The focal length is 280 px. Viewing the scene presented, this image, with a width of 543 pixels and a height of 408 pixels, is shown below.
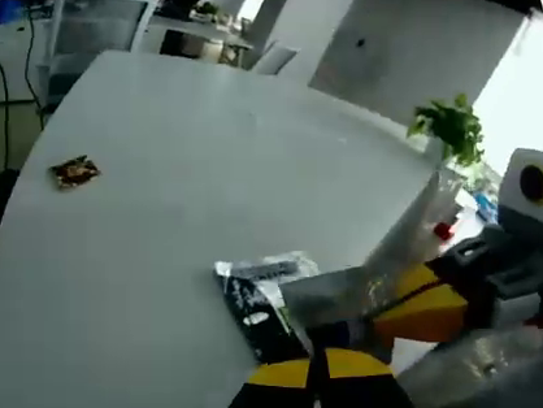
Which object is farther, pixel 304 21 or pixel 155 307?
pixel 304 21

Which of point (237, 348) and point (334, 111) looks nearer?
point (237, 348)

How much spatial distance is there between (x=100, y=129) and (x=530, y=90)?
2812 millimetres

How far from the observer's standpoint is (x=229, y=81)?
862 millimetres

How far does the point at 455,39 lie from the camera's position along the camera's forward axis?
2.047 m

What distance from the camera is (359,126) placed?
3.322 ft

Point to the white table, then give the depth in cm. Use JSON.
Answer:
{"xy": [153, 251], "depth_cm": 25.8}

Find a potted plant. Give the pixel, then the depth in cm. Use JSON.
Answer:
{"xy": [452, 127], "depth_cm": 98.9}

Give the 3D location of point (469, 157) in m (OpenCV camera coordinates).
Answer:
(0.915, -0.239, 1.040)

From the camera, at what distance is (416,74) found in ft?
8.109

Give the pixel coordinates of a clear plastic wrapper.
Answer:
[342,293]

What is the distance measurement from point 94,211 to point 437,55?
125.86 inches

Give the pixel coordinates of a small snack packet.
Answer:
[75,170]

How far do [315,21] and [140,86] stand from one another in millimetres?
2645

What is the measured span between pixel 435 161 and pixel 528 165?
44.06 inches

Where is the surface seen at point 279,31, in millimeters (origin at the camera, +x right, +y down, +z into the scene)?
(19, -1789, 2472)

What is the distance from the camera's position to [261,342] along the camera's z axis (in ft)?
0.716

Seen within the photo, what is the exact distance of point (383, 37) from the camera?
277.0cm

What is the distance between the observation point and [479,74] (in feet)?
6.173

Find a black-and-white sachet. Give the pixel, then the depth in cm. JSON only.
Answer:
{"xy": [261, 293], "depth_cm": 26.0}

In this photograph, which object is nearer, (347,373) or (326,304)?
(347,373)

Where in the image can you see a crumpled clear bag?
(504, 394)

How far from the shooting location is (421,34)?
2.370 metres
